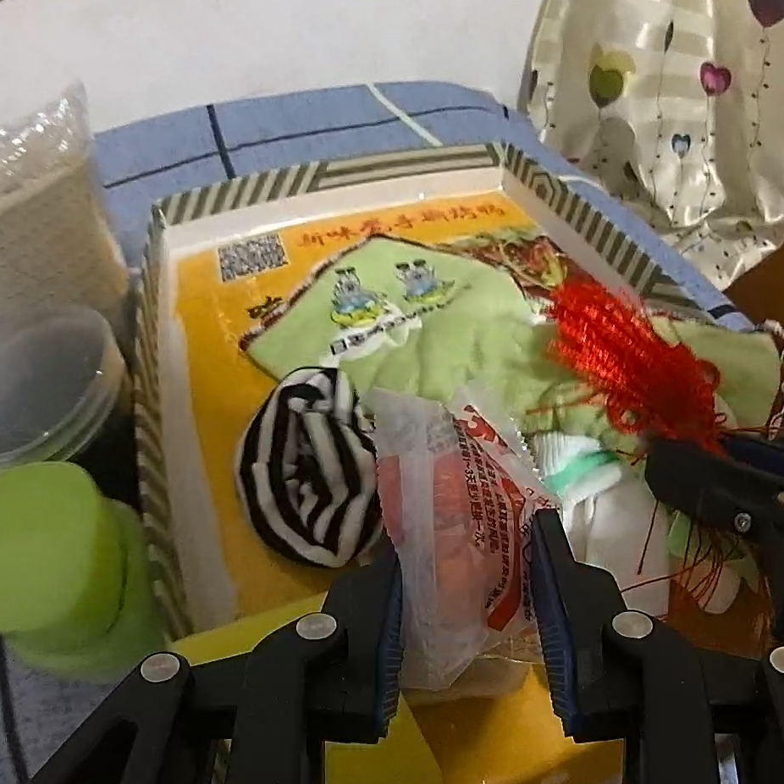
**Determine the physical width of the tassel at pixel column 628, row 358.
a. 57 mm
b. 29 mm**
b.

**I'm trying to tell which is farther from the camera, the white sock at pixel column 603, row 519 or the green container at pixel column 44, row 569.
a. the green container
b. the white sock**
b.

**How far into the scene is the rolled black-and-white striped sock at pixel column 307, row 468, counting from the camera?
a. 155 mm
b. 226 mm**
a.

**Which has the lower depth value, the tassel at pixel column 628, row 358 or the shallow box at pixel column 333, row 189?
a. the tassel
b. the shallow box**
a.

